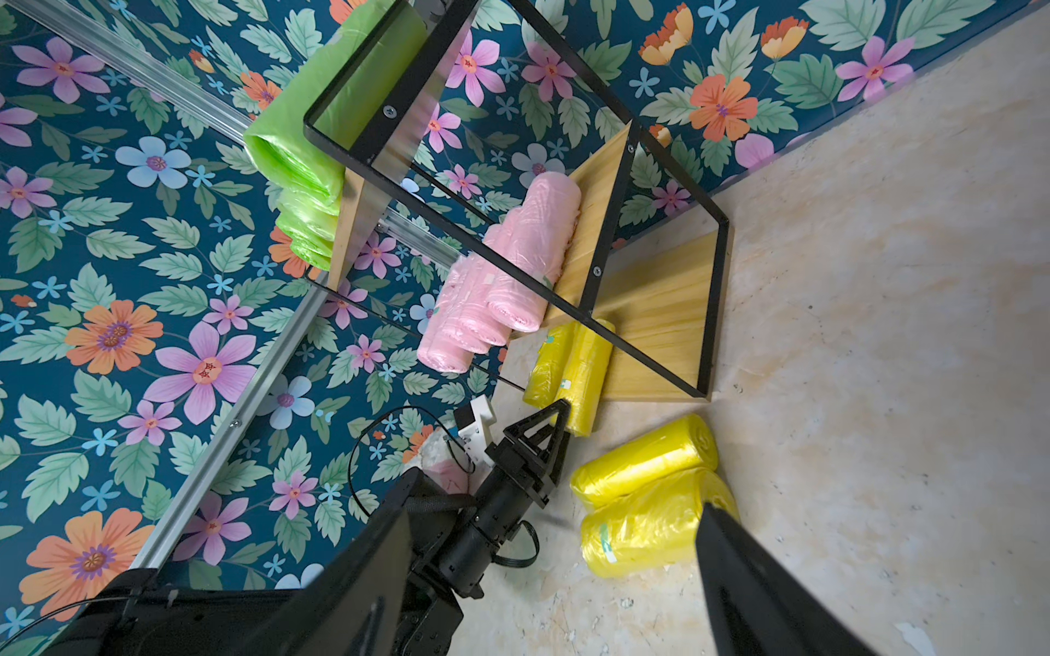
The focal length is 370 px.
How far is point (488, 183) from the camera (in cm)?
65.5
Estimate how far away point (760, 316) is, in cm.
35.2
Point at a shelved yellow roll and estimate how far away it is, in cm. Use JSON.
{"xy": [588, 358], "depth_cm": 45.0}
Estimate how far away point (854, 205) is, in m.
0.326
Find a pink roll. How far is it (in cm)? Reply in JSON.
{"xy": [544, 222], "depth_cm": 31.9}
